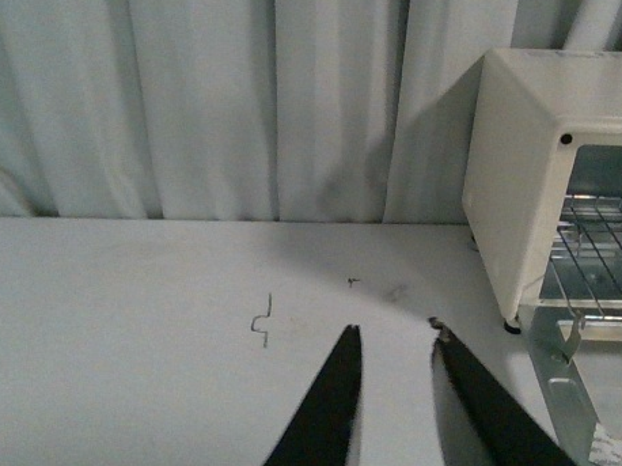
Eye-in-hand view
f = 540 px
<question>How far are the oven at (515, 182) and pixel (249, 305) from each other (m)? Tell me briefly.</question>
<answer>Roughly 0.256 m.</answer>
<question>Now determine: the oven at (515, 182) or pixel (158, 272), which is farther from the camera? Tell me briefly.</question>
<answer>Looks like pixel (158, 272).</answer>
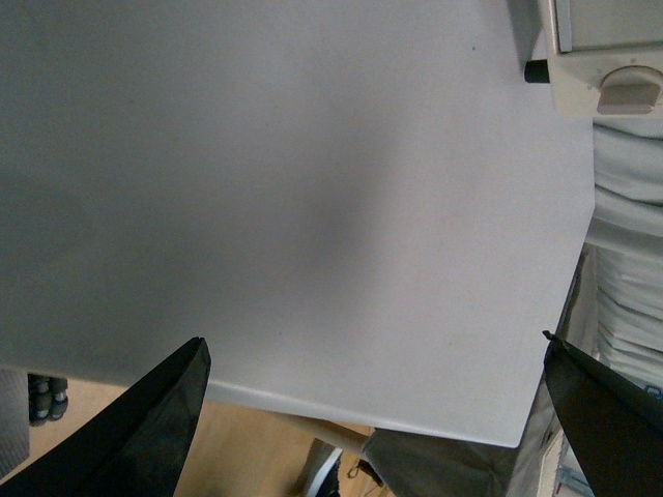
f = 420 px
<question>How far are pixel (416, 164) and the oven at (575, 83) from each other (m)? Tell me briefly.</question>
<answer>Roughly 0.162 m.</answer>
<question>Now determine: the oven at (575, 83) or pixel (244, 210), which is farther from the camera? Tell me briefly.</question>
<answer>Looks like the oven at (575, 83).</answer>
